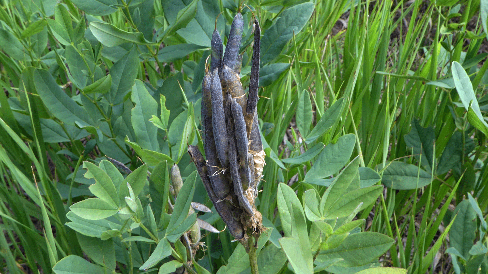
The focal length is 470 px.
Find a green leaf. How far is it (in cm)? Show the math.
Location: (359, 249)
Opposite edges: (317, 258), (393, 240)
Size in the image = √((393 - 317)² + (258 - 240)²) = 78 px
True size ≈ 5.4 cm
Depth = focal length · true size / size in the image = 470 · 5.4 / 78 = 32.5 cm
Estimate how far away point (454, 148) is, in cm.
52.1
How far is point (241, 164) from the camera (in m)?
0.26
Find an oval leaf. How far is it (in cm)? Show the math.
Location: (115, 35)
Opposite edges: (90, 29), (151, 43)
Size in the image = √((151 - 90)² + (43 - 29)²) = 63 px
True size ≈ 5.3 cm
Depth = focal length · true size / size in the image = 470 · 5.3 / 63 = 39.5 cm
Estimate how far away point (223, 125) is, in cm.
25.2
